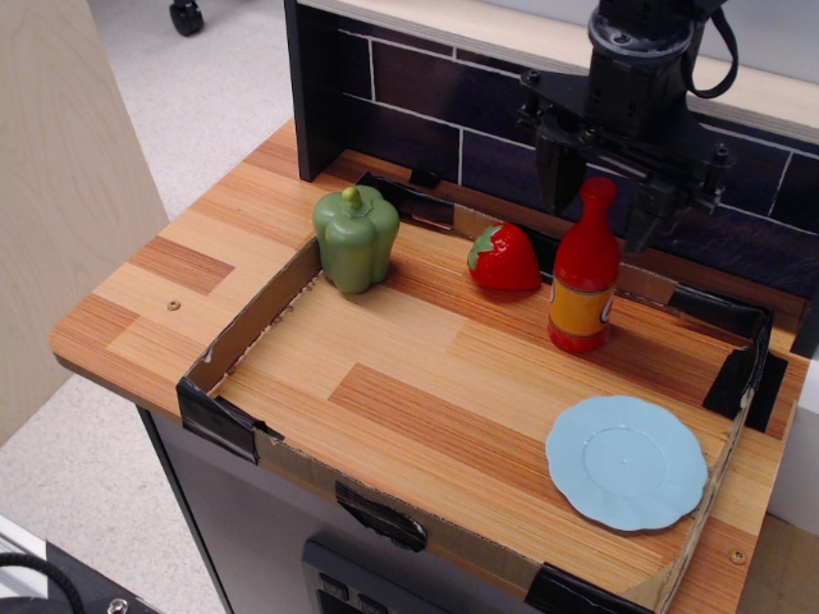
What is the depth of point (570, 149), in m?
0.362
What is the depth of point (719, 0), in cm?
28.7
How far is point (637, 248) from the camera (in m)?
0.372
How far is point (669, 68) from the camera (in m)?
0.311
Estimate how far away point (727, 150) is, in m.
0.323
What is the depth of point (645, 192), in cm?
34.2
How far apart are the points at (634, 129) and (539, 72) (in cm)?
5.9
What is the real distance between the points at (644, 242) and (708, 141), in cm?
5.7
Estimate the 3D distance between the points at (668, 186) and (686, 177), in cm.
1.1
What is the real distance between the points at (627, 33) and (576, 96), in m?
0.054
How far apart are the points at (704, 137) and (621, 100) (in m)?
0.041
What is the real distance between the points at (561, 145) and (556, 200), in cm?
3.7
